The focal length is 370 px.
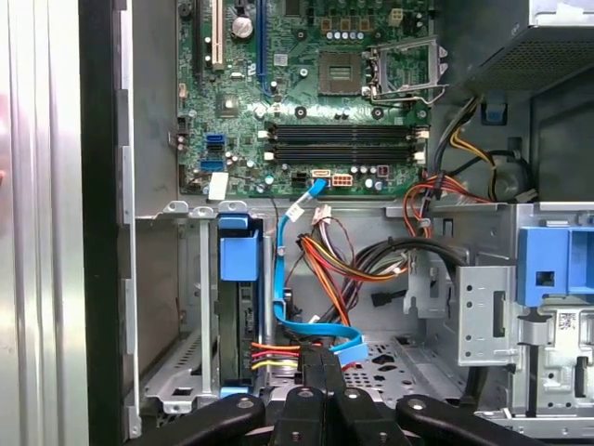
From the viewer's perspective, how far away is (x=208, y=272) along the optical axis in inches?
8.91

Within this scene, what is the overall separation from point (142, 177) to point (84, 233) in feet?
0.292

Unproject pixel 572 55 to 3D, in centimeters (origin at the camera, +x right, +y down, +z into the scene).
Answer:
(19.3, -12.1, 25.5)

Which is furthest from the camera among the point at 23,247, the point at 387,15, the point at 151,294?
the point at 23,247

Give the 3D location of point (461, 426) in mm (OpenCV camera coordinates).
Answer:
(44, 53, 96)

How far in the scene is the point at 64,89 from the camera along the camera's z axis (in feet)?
1.223

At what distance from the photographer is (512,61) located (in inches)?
10.49

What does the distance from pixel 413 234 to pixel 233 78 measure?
0.756 feet

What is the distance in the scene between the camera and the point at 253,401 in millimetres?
106

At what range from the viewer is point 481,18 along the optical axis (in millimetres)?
272

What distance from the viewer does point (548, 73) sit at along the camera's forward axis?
28.9 centimetres

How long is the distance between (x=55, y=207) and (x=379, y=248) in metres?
0.331

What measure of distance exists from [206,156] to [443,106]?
0.244 m

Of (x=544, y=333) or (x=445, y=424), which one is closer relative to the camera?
(x=445, y=424)

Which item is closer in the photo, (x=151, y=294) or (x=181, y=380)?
(x=181, y=380)

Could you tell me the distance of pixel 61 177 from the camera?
1.236 ft

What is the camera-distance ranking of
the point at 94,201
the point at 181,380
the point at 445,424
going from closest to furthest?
the point at 445,424 → the point at 94,201 → the point at 181,380

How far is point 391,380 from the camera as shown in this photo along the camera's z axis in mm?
295

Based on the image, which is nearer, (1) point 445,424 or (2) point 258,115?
(1) point 445,424

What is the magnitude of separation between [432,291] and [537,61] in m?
0.196

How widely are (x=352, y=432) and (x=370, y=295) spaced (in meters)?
0.297

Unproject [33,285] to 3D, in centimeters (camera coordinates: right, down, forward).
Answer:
(-27.6, 6.1, 38.1)

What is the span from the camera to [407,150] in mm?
356
